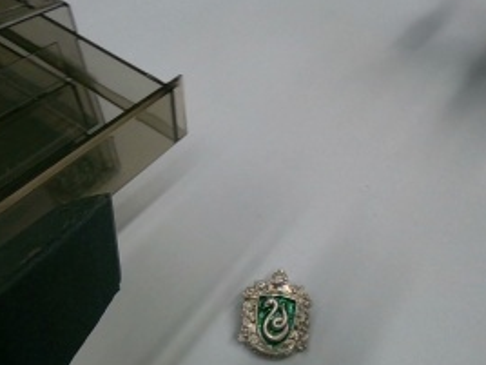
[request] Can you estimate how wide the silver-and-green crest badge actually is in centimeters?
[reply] 3 centimeters
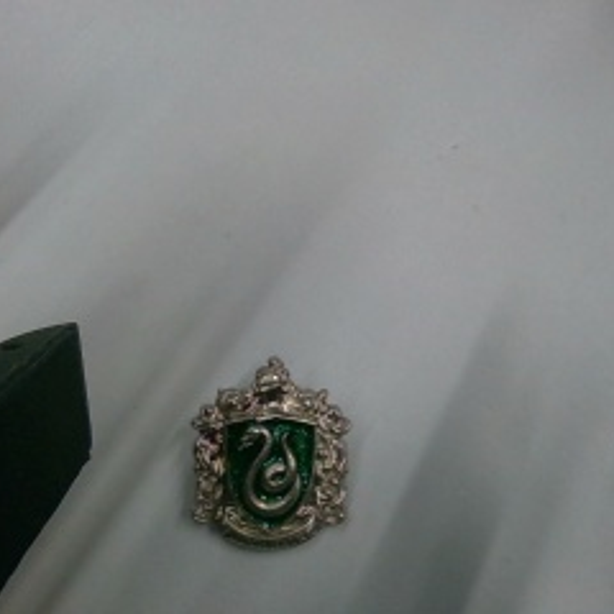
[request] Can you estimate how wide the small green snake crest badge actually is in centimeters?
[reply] 3 centimeters
